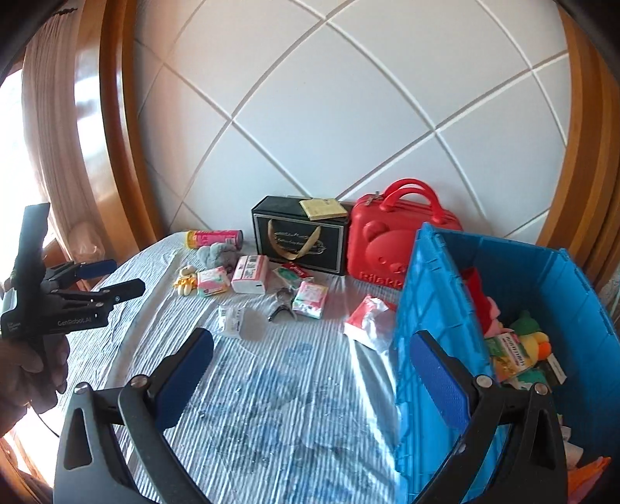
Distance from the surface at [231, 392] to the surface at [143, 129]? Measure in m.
Approx. 1.019 m.
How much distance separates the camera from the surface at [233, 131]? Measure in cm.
Approx. 65.1 cm.
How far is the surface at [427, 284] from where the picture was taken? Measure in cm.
Approx. 29.2 cm.
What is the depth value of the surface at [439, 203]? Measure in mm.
Approx. 492 mm.
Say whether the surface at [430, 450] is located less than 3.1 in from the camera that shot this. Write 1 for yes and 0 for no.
0
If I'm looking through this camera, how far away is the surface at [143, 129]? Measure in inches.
Approx. 27.5 in.
